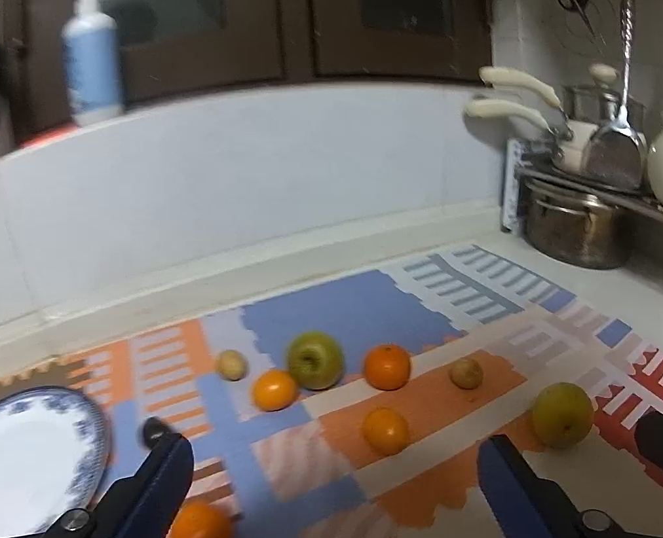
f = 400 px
Find the distance between the surface at 31,114 and the camera. In centimeters, please. Round it.
36 centimeters
Straight-line distance, the surface at 376,218 to the surface at 491,228? In centimeters, please. Round it.
23 centimeters
Measure the surface at 491,239 to the surface at 94,362, straight line. In centimeters, please. Round it.
60 centimeters
checking depth order, the surface at 491,228 or the surface at 32,131 nearer the camera?
the surface at 32,131
